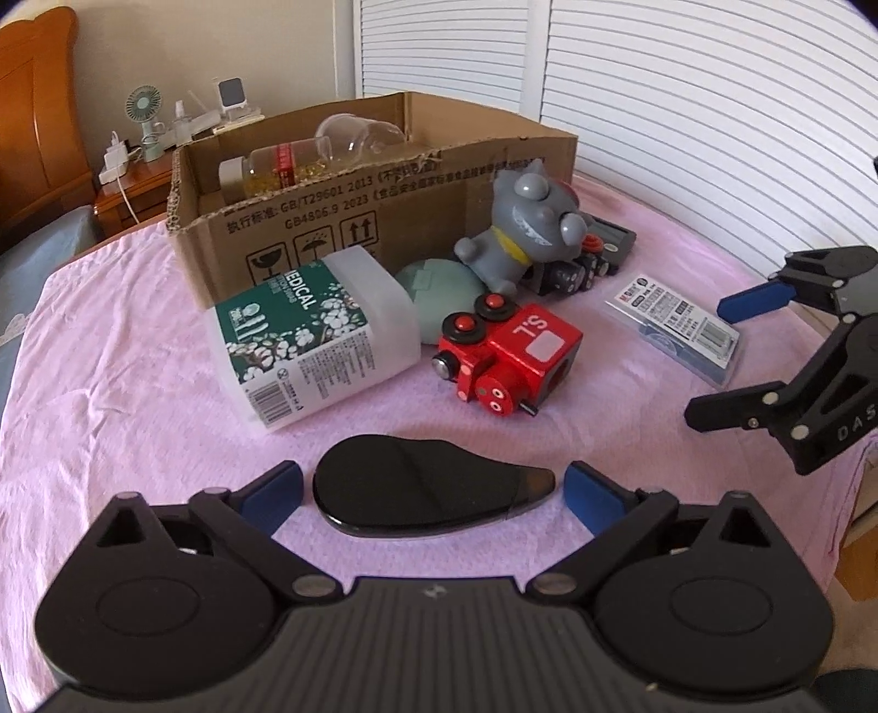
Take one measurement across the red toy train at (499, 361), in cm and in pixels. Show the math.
Real size ≈ 4.7 cm
Opposite edges: (482, 405), (522, 307)
Apparent size = sqrt((522 - 482)^2 + (405 - 307)^2) = 106 px
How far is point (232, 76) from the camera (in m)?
0.86
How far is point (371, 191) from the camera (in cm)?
18.4
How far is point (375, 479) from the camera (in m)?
0.14
